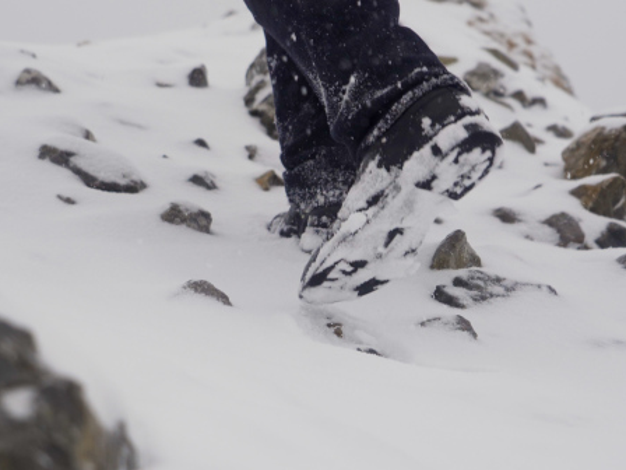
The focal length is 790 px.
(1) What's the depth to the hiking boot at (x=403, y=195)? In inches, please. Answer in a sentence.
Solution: That's 32.9 inches.
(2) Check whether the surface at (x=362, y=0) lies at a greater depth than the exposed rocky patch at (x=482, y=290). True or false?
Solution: false
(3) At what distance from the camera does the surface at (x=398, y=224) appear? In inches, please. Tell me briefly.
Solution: Around 33.2 inches.
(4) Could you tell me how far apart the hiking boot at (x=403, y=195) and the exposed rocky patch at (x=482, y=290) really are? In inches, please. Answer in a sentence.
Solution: My estimate is 12.2 inches.
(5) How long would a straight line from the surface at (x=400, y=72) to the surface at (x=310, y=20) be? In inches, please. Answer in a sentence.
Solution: My estimate is 4.7 inches.
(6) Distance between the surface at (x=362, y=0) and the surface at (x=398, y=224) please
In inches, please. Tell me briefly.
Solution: Somewhere around 10.0 inches.
